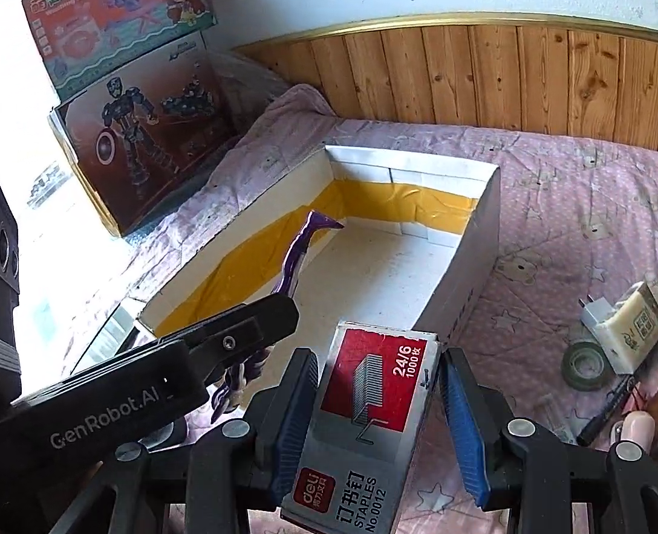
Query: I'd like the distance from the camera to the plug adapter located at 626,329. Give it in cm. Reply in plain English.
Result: The distance between the lens and the plug adapter located at 626,329 is 23.6 cm.
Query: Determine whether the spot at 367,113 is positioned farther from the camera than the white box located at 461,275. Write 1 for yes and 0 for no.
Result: 1
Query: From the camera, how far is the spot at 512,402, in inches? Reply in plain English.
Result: Looking through the camera, the spot at 512,402 is about 10.7 in away.
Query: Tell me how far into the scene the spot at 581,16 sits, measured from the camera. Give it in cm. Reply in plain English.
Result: Relative to the camera, the spot at 581,16 sits at a depth of 39.2 cm.
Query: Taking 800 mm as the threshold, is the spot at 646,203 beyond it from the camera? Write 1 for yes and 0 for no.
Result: 0
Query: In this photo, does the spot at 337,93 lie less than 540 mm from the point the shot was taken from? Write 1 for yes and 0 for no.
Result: 0
